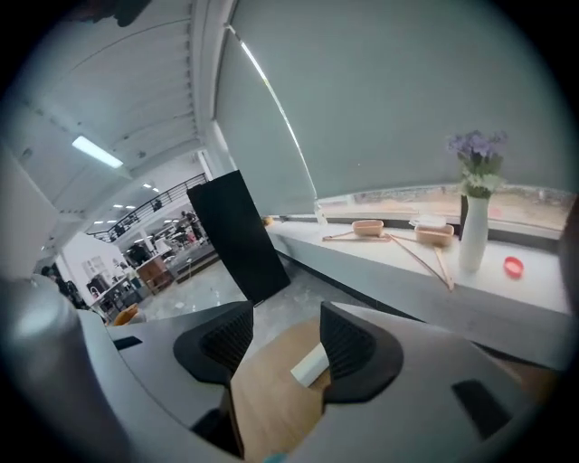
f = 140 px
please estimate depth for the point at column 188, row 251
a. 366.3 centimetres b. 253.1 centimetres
a
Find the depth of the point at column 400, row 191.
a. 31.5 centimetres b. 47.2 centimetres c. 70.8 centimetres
b
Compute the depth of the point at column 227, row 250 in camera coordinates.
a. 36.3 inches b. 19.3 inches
a
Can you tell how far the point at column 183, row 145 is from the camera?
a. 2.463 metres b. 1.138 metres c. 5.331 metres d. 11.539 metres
a
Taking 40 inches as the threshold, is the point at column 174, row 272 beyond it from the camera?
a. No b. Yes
b
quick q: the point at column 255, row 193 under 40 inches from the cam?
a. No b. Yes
a
